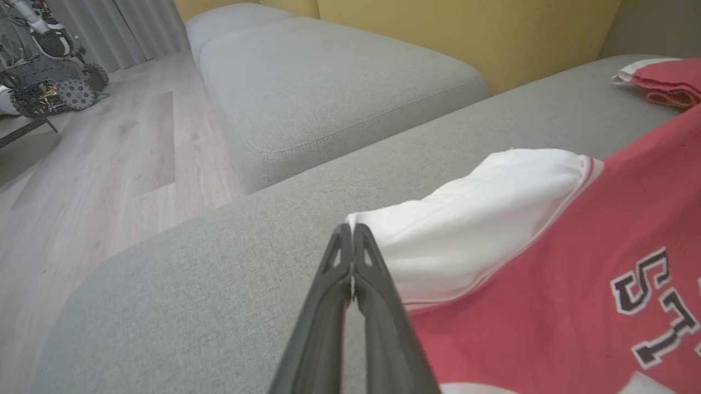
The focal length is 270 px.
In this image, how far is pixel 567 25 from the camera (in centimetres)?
52.0

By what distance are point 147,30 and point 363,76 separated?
10.358 feet

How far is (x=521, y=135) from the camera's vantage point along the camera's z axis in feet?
1.039

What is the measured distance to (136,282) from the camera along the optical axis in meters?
0.258

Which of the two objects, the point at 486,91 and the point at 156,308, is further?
the point at 486,91

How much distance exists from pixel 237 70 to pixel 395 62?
44.7cm

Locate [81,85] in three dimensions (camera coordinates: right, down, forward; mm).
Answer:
(-1905, -883, 1792)

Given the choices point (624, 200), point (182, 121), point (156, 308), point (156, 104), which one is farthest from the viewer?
point (156, 104)

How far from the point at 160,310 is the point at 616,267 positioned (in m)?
0.346

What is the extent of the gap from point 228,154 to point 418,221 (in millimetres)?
1154

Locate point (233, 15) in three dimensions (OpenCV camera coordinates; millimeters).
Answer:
(-687, -1138, 1530)

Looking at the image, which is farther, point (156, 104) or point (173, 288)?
point (156, 104)

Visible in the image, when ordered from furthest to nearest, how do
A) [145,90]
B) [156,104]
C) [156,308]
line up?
[145,90]
[156,104]
[156,308]

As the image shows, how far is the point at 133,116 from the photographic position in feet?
5.211

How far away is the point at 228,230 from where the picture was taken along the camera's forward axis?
0.289 m

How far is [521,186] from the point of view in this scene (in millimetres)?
136

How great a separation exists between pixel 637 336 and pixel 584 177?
104 mm

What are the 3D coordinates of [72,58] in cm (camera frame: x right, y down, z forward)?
(-205.6, -112.2, 185.0)

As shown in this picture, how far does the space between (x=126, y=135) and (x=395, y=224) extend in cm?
180.8

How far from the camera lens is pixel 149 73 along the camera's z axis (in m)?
2.264

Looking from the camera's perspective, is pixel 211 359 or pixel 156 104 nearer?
pixel 211 359

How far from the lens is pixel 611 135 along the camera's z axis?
0.954ft

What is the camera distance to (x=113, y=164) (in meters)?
1.190
